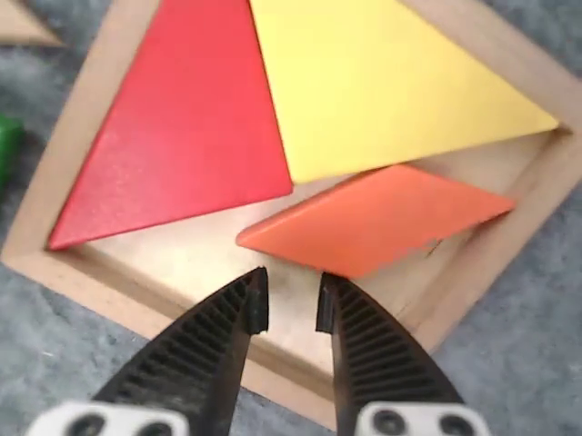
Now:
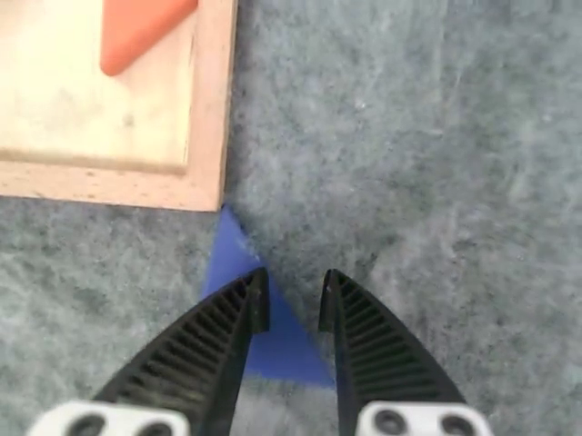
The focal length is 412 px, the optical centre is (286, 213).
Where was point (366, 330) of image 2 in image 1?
on the gripper
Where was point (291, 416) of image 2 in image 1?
out of view
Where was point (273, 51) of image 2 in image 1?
[521, 293]
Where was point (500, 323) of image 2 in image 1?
out of view
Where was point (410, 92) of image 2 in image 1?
out of view
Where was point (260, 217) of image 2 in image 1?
hidden
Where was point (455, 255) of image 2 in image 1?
out of view
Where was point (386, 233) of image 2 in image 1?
out of view
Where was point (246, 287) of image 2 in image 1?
on the gripper
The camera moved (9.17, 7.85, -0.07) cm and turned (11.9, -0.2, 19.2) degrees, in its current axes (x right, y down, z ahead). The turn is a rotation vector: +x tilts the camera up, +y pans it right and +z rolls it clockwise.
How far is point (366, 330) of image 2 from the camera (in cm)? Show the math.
In image 1: it moves with the camera, so can't triangulate
Estimated depth ≈ 10.1 cm
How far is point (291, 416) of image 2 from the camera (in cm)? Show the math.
In image 1: out of view, so can't triangulate
Estimated depth ≈ 13.9 cm
